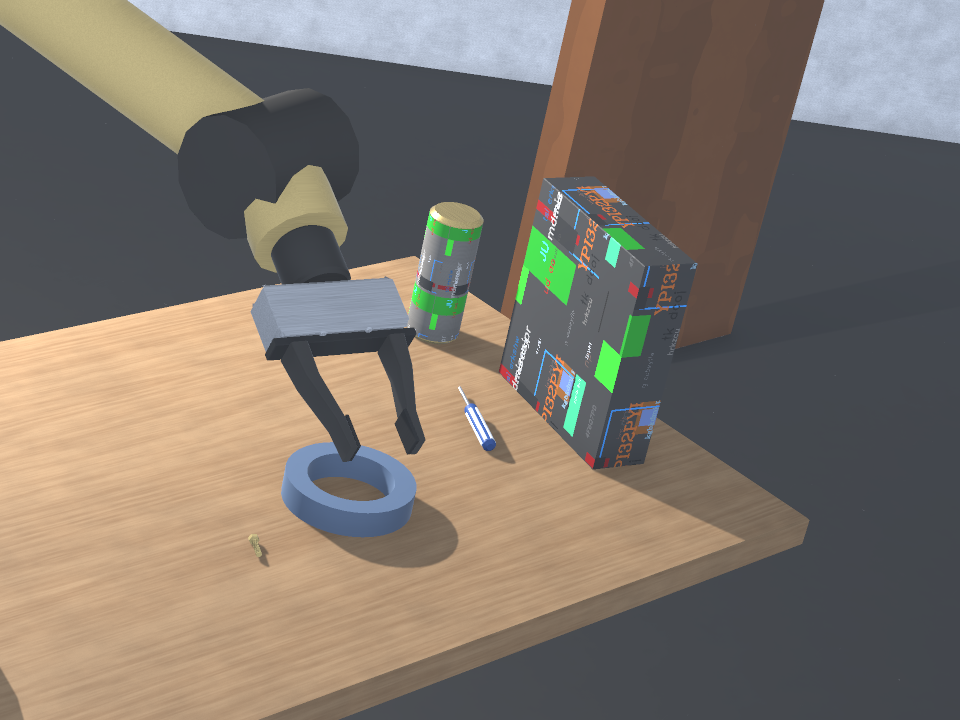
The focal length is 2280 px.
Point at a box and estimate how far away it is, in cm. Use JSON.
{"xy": [596, 320], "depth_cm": 206.2}
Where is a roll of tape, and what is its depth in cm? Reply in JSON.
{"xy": [345, 510], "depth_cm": 189.3}
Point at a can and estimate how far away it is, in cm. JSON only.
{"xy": [444, 272], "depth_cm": 220.4}
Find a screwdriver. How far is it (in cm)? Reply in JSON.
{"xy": [478, 424], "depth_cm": 209.2}
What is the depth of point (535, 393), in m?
2.161
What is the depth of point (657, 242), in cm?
204.2
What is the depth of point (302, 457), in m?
1.954
